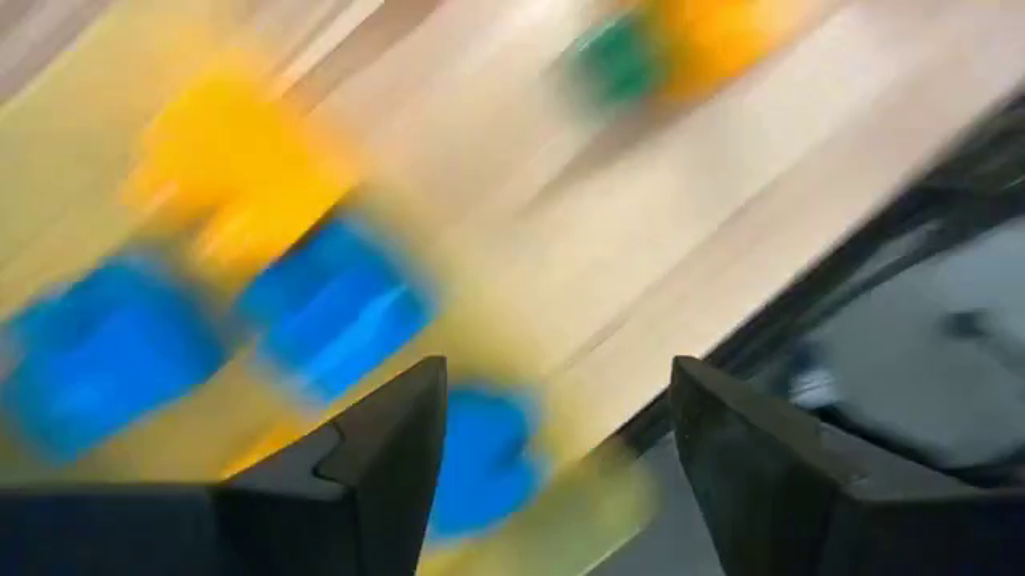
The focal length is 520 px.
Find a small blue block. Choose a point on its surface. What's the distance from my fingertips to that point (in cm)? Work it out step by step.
Where the fingertips would meet: at (564, 383), depth: about 11.0 cm
Small blue block: at (116, 338), depth: about 20.0 cm
Ahead = object depth - fingertip depth = 20.0 - 11.0 = 9.0 cm
Right of the fingertips: about -16.6 cm
Down from the fingertips: about -0.1 cm
Total distance = sqrt(ahead^2 + right^2 + down^2) = sqrt(9.0^2 + (-16.6)^2 + (-0.1)^2) = 18.9 cm
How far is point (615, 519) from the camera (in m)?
0.223
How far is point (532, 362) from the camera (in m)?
0.266
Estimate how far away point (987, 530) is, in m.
0.042
